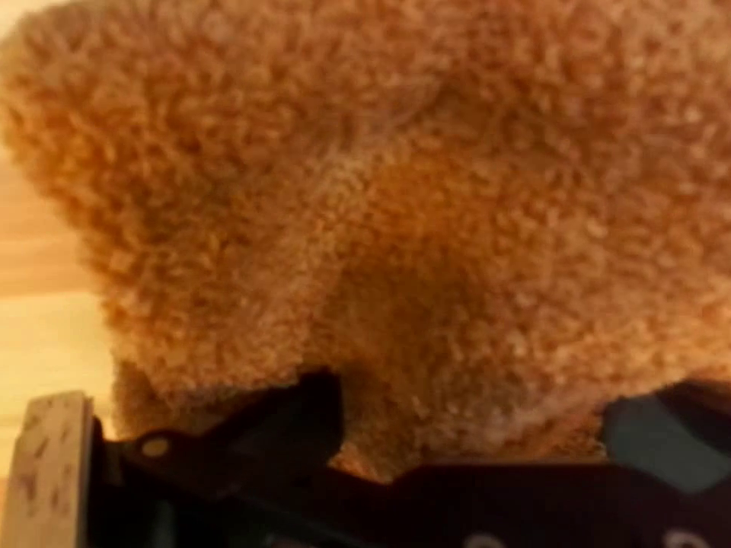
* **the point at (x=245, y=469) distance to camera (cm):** 9
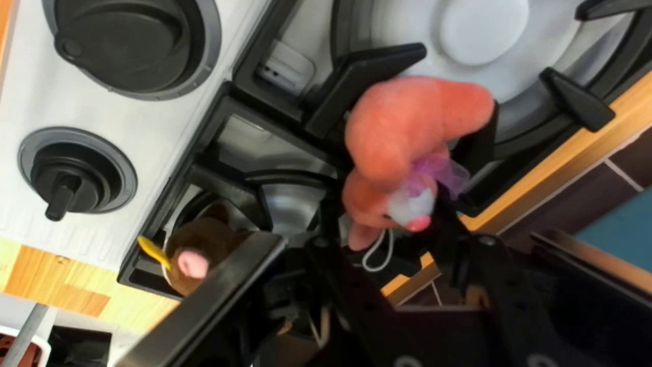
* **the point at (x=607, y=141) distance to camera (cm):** 20
